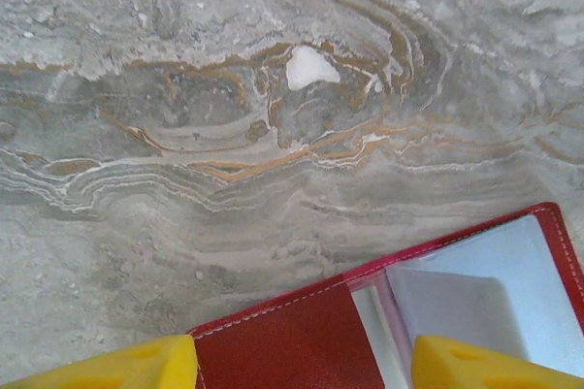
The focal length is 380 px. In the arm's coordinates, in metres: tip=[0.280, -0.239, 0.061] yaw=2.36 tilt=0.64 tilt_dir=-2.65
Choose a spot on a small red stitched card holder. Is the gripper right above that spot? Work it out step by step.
Small red stitched card holder: at (292, 367)
Spot straight below the gripper: (279, 332)
Gap right in the image ~ 0.004 m
Gap up in the image ~ -0.011 m
Image right, in the arm's axes = (cos(yaw), sin(yaw)) = (cos(2.36), sin(2.36)) = (-0.710, 0.704)
Image up, in the arm's axes = (-sin(yaw), cos(yaw)) = (-0.704, -0.710)
Move = gap right * image right + gap up * image up = 0.004 * (-0.710, 0.704) + (-0.011) * (-0.704, -0.710) = (0.005, 0.011) m
Target = tip + move = (0.280, -0.239) + (0.005, 0.011) = (0.285, -0.228) m
Distance to move = sqrt(0.005**2 + 0.011**2) = 0.012 m
Lined up (within 0.02 m)? 0.012 < 0.02, so yes
